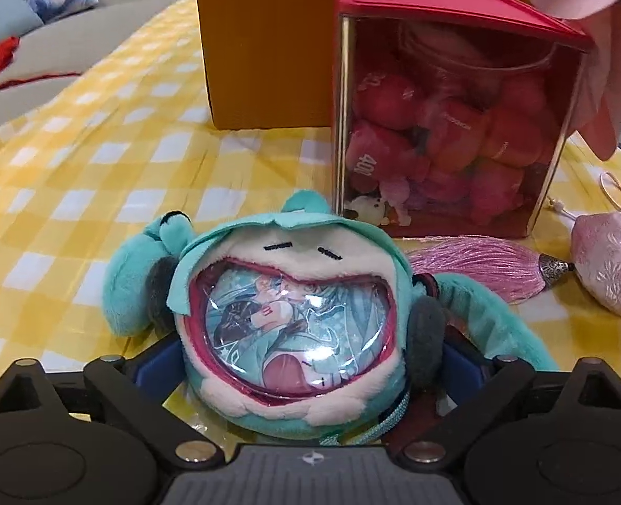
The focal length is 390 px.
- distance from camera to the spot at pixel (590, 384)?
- The spot at pixel (590, 384) sits about 2.8 inches away.
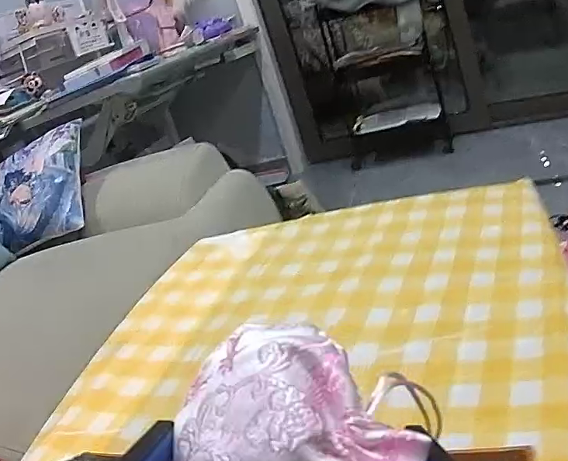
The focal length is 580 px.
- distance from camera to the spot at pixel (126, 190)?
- The spot at pixel (126, 190) sits about 52.2 inches away.
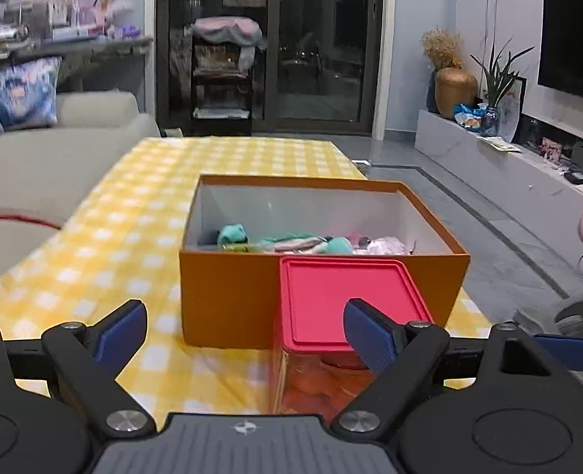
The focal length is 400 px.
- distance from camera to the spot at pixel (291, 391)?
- The spot at pixel (291, 391) sits about 10.7 inches away.
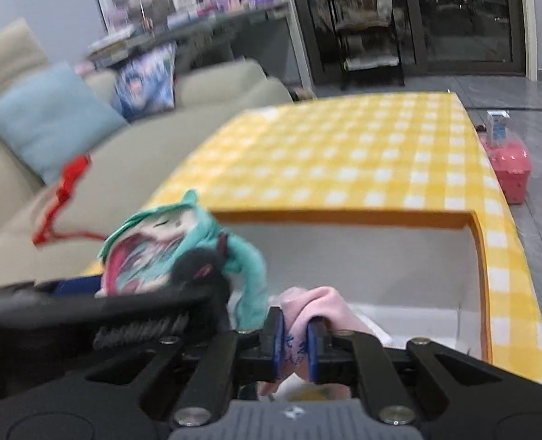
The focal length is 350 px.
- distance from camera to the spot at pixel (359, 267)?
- The spot at pixel (359, 267) sits about 10.8 inches away.
